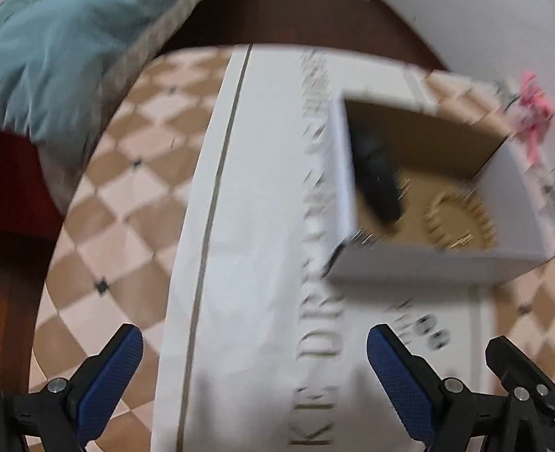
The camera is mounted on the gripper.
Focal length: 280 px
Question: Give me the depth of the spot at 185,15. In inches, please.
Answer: 21.5 inches

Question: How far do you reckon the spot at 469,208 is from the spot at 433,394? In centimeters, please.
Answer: 22.7 centimeters

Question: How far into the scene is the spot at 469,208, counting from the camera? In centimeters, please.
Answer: 22.6 centimeters

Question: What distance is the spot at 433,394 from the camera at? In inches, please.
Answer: 2.4 inches

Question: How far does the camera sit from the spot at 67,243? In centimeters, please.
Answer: 20.3 centimeters

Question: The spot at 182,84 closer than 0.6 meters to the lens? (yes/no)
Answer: yes

